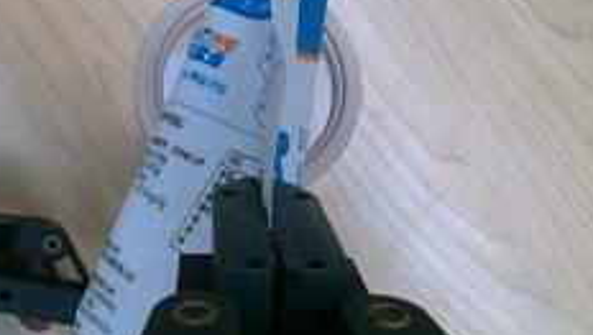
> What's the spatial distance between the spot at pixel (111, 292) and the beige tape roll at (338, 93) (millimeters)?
Close to 107 millimeters.
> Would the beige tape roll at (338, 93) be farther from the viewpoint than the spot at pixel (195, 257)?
Yes.
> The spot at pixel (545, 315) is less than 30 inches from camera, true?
Yes.
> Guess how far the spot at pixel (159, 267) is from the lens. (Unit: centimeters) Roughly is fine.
13 centimeters, roughly.
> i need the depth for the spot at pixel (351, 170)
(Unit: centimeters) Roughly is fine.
I'd estimate 30 centimeters.
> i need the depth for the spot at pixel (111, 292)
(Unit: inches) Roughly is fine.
The depth is 5 inches.
